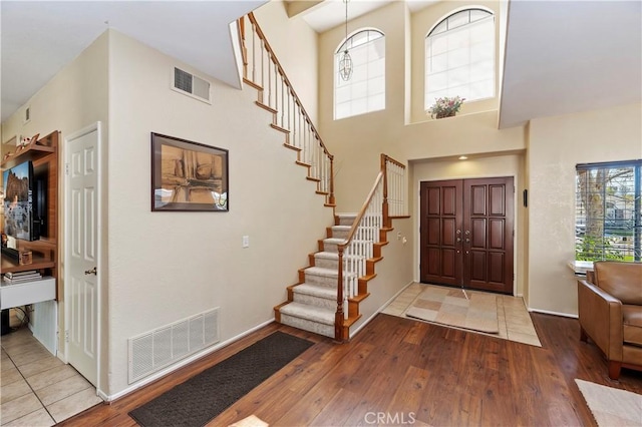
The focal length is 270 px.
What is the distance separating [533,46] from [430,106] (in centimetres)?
314

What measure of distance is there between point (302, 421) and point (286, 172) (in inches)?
110

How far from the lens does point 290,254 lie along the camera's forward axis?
153 inches

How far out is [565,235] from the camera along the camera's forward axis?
12.4 feet

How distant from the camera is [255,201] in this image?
11.0 feet

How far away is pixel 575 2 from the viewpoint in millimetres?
1912

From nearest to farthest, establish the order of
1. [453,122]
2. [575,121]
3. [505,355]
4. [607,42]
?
[607,42] → [505,355] → [575,121] → [453,122]

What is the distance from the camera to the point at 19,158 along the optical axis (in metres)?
3.12

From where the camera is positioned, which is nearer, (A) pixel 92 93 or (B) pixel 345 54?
(A) pixel 92 93

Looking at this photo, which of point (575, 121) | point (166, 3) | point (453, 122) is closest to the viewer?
point (166, 3)

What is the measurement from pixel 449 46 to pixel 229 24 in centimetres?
481

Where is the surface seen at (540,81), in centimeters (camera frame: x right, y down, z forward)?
(233, -140, 291)

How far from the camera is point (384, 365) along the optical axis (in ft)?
8.62

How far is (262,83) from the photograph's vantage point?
3.65 metres

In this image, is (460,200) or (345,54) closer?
(345,54)

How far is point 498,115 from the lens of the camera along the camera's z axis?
13.7 feet

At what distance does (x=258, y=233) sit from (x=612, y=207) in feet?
15.0

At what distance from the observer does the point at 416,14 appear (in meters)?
5.50

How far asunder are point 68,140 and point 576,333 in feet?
19.1

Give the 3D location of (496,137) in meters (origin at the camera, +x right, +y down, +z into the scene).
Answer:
(2.77, -1.20, 4.34)

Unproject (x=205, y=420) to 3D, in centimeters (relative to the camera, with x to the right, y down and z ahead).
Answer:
(-82, 146, 193)

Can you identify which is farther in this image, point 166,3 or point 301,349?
point 301,349

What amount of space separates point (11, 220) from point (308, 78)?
528 centimetres
